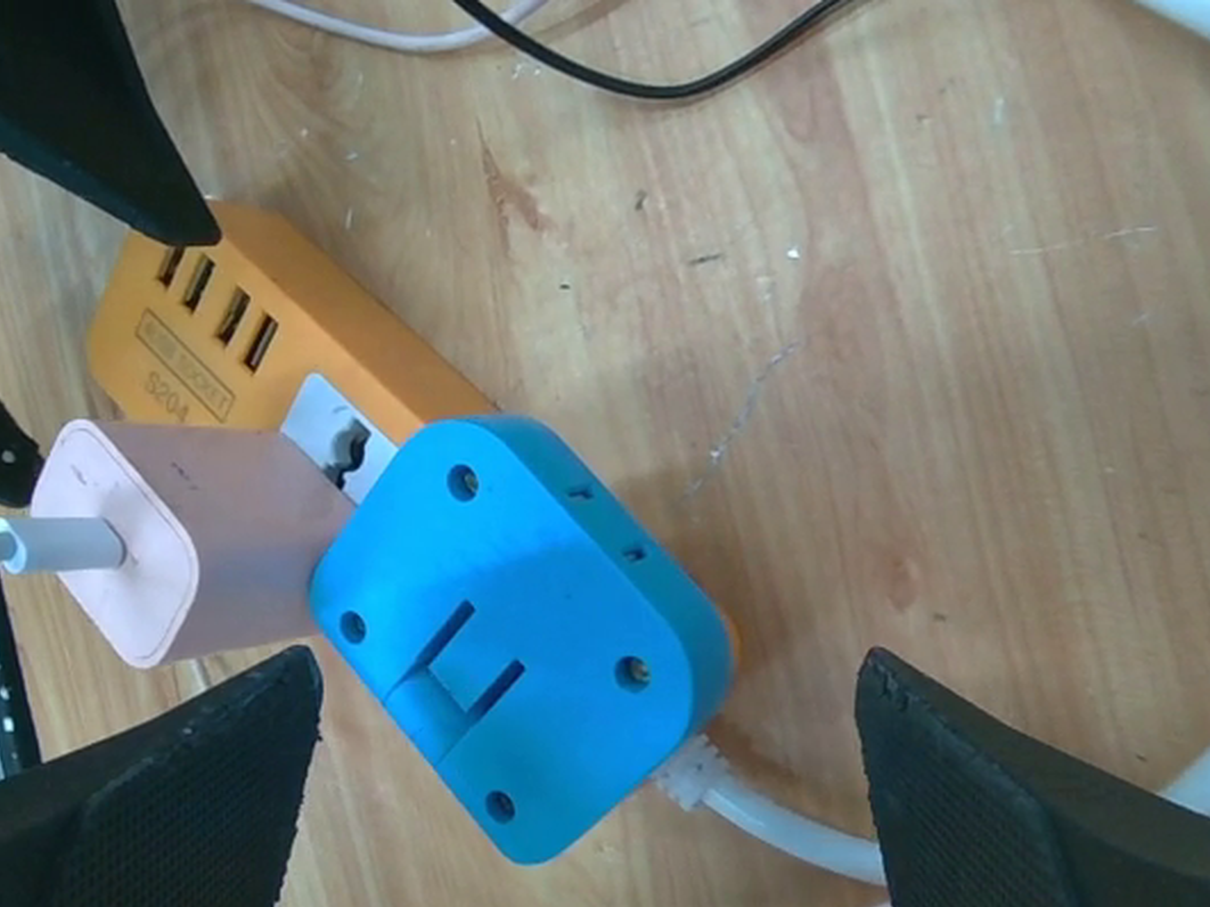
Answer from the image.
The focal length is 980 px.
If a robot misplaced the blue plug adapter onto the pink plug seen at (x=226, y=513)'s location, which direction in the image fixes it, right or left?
right
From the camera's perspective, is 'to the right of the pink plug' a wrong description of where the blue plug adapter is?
no
